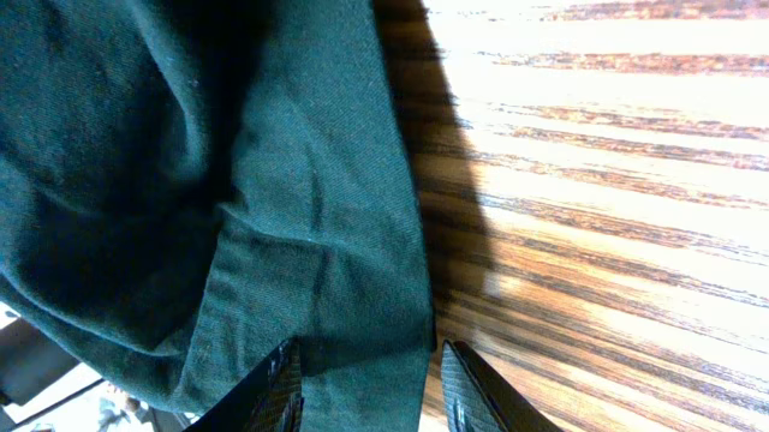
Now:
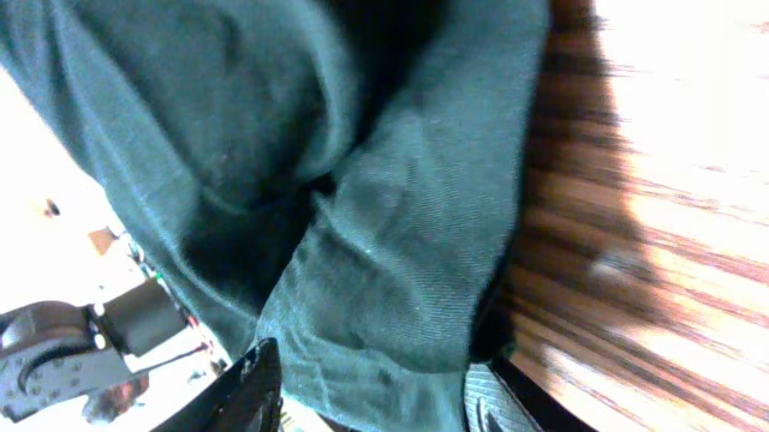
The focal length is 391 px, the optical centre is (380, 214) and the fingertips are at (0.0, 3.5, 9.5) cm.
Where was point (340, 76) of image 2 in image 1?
[177, 56]
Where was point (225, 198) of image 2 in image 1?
[71, 197]
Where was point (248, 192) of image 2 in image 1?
[99, 188]
